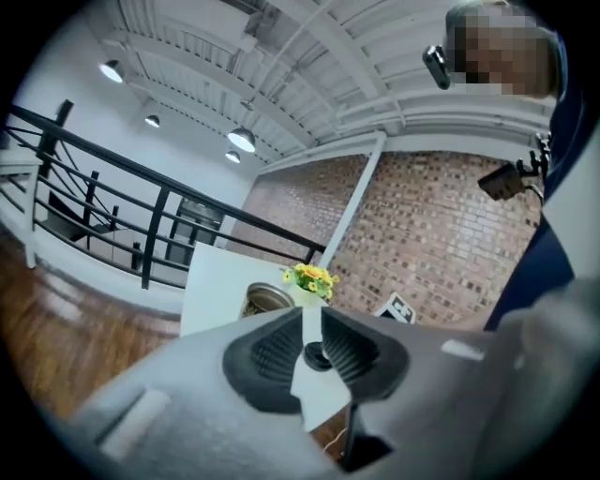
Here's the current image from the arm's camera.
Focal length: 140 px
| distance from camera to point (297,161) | 296 cm. |
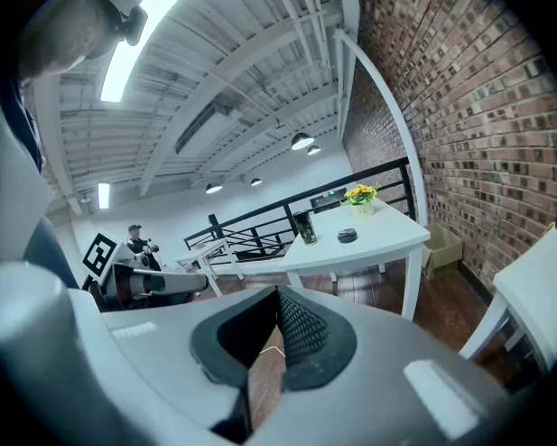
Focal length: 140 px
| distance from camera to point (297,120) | 332 cm. |
